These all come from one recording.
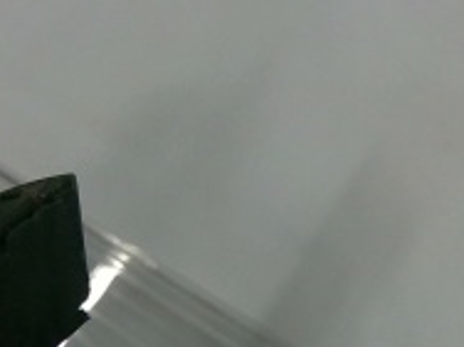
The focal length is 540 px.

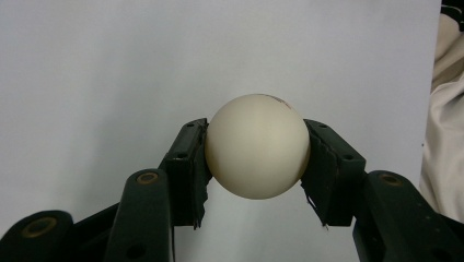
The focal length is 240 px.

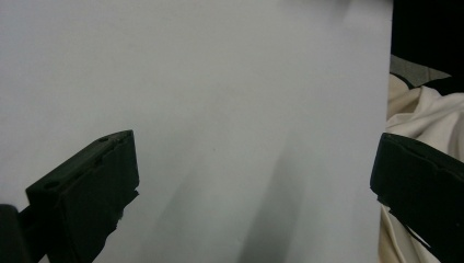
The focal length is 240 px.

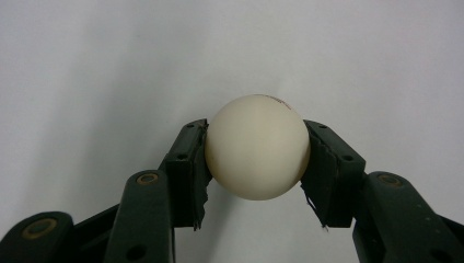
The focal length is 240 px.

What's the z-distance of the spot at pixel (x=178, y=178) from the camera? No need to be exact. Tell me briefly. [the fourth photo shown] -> About 6cm from the camera.
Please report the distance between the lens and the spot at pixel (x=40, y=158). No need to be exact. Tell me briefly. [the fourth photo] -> Around 14cm.
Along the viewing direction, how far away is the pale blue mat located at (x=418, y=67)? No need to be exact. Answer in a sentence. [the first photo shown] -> It's roughly 24cm from the lens.
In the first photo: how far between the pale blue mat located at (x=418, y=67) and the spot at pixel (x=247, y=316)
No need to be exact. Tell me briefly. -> Roughly 14cm.
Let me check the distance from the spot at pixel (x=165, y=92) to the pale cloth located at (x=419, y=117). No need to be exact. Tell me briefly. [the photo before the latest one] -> Around 27cm.
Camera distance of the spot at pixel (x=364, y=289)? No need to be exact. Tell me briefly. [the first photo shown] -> 21cm.
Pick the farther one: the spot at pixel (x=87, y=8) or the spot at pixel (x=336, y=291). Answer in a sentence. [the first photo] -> The spot at pixel (x=87, y=8) is more distant.
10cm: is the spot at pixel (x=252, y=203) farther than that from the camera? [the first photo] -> yes
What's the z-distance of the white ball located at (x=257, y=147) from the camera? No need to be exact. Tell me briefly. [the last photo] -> 7cm.
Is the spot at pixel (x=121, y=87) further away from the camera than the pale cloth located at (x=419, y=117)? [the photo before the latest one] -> no
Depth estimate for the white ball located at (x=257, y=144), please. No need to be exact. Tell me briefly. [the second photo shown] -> Close to 7cm.
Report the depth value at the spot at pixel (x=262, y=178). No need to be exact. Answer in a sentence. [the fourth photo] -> It's about 7cm away.
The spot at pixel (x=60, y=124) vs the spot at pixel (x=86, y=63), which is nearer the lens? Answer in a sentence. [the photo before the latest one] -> Pretty sure it's the spot at pixel (x=60, y=124).
